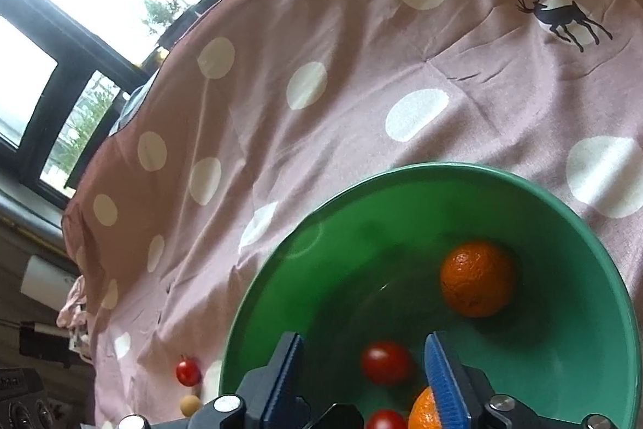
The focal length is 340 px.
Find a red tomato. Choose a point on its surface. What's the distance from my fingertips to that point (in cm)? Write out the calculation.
Where the fingertips would meet: pixel (370, 346), depth: about 12.9 cm
Red tomato: pixel (385, 360), depth: about 18.8 cm
Ahead = object depth - fingertip depth = 18.8 - 12.9 = 5.9 cm
Right of the fingertips: about 0.9 cm
Down from the fingertips: about 2.5 cm
Total distance = sqrt(ahead^2 + right^2 + down^2) = sqrt(5.9^2 + 0.9^2 + 2.5^2) = 6.5 cm
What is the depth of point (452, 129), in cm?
25.6
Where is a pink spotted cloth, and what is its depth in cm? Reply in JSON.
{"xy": [385, 45], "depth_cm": 34.4}
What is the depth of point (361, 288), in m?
0.227
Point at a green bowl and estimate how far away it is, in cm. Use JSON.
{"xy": [352, 279], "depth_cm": 22.6}
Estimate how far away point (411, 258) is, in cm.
21.7
